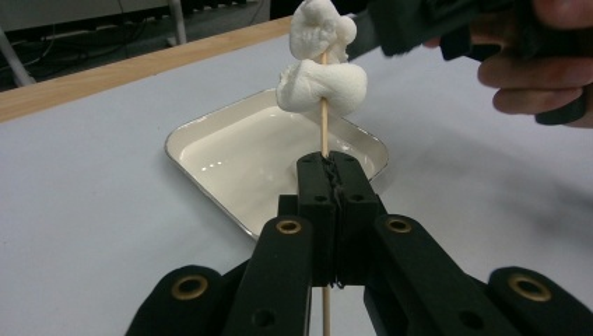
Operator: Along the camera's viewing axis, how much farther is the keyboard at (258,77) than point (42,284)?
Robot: I can't find the keyboard in this picture.
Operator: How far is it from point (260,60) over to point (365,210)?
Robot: It's about 0.373 meters.
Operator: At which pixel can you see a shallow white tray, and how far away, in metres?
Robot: (210,132), 0.286 meters
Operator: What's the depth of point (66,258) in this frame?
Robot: Roughly 0.193 meters.
